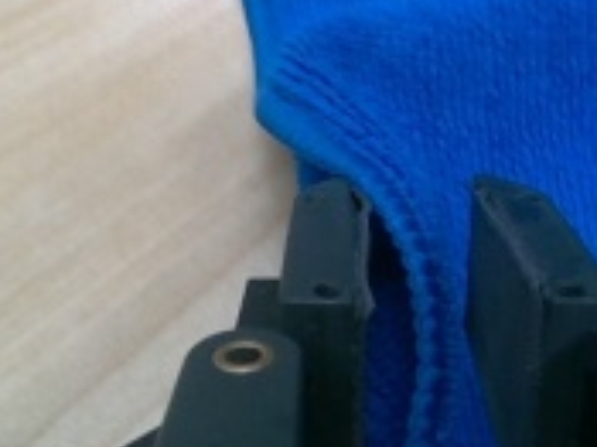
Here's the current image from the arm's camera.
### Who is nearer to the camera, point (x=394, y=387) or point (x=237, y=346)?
Point (x=237, y=346) sits closer.

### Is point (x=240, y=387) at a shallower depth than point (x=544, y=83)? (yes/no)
yes

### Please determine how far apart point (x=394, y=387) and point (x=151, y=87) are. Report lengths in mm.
~96 mm

